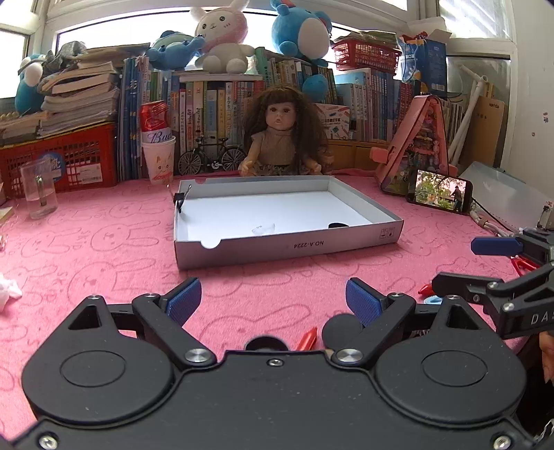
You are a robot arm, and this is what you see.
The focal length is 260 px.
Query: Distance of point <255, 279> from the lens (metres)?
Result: 0.259 metres
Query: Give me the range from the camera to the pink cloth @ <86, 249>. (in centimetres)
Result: 27.2 centimetres
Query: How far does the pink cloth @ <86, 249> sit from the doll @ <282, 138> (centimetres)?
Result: 44.5 centimetres
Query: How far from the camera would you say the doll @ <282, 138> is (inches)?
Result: 21.9 inches
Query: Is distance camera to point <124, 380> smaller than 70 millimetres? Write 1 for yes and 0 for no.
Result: 1
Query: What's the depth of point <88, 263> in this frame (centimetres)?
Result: 24.7 centimetres
